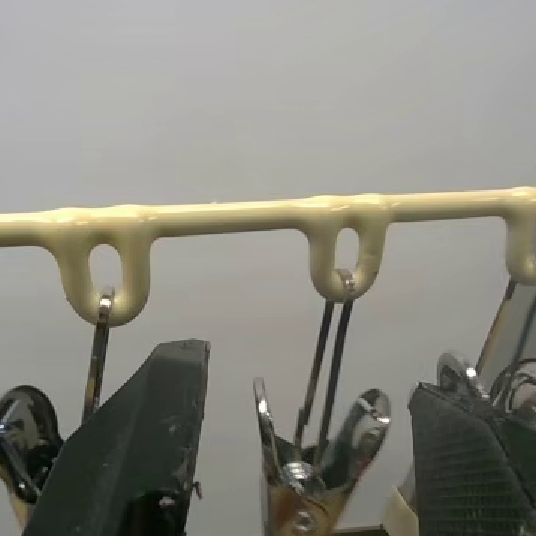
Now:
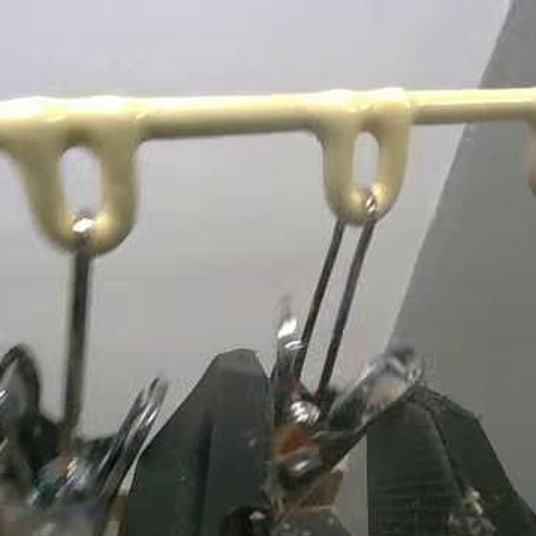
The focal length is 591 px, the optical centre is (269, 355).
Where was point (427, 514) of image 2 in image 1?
on the gripper
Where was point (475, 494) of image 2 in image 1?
on the gripper
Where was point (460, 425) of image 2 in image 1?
on the gripper
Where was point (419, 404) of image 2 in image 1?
on the gripper
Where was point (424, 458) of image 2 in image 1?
on the gripper
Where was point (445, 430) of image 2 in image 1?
on the gripper
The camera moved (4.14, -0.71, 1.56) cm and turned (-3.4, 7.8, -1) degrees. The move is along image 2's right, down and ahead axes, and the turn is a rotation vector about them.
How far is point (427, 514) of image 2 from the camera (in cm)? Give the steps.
Match in image 1: it moves with the camera, so can't triangulate
Estimated depth ≈ 7.2 cm
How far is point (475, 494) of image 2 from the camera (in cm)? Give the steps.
Match in image 1: it moves with the camera, so can't triangulate
Estimated depth ≈ 6.8 cm
